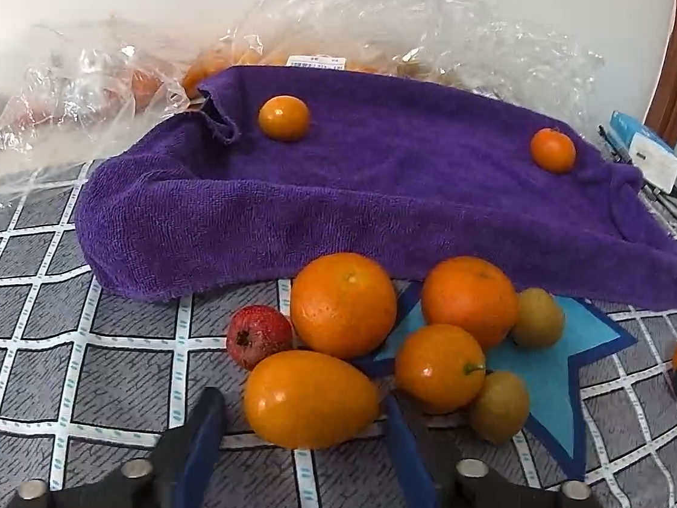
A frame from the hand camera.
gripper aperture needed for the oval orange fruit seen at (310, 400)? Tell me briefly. Best guess: 0.029 meters.
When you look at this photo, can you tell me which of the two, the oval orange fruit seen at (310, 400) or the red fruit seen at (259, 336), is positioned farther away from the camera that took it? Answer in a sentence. The more distant is the red fruit.
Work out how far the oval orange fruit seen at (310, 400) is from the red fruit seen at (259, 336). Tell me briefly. About 0.033 meters.
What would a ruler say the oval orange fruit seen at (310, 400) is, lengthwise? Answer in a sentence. I'd put the oval orange fruit seen at (310, 400) at 0.041 meters.
